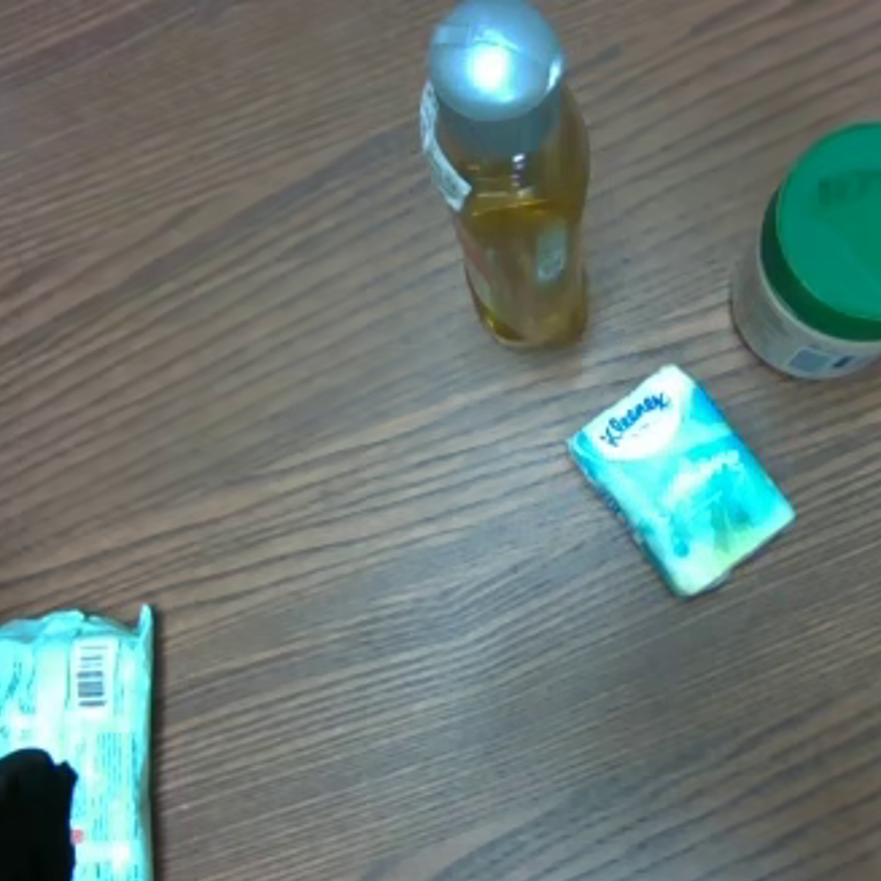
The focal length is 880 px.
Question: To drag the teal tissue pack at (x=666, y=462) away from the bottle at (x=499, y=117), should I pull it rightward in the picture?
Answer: yes

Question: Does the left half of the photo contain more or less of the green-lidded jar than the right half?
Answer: less

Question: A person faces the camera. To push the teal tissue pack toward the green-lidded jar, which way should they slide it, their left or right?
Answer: left

